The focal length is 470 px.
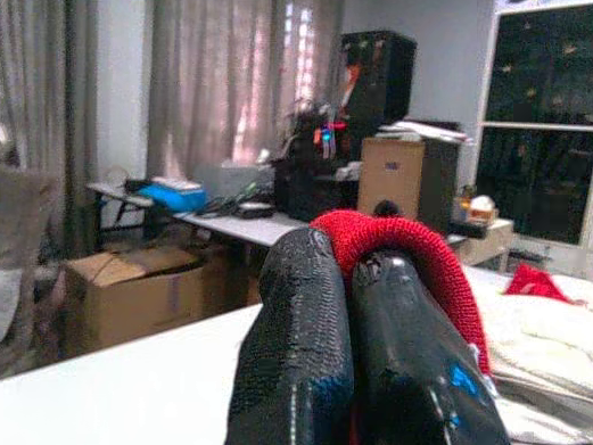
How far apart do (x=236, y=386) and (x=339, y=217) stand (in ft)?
0.138

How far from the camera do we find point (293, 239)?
8.8 cm

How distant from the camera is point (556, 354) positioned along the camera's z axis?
1.963ft

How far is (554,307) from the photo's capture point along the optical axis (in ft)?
2.336

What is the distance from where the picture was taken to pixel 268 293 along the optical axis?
8.1cm

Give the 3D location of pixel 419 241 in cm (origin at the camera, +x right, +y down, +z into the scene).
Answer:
(2.2, 0.4, 8.3)

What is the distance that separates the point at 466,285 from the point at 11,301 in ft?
4.487

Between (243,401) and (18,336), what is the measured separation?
54.41 inches

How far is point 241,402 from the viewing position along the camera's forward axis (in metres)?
0.062

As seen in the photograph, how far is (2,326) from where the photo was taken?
1179 millimetres

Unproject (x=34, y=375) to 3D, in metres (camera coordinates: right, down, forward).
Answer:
(-0.361, 0.210, 0.641)

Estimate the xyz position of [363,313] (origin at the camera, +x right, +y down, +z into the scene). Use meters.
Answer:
(0.011, 0.014, 0.073)

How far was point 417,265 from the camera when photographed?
85 millimetres

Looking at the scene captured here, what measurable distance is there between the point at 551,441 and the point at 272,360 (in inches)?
24.72

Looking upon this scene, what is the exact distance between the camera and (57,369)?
0.659m

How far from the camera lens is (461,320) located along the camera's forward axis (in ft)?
0.262
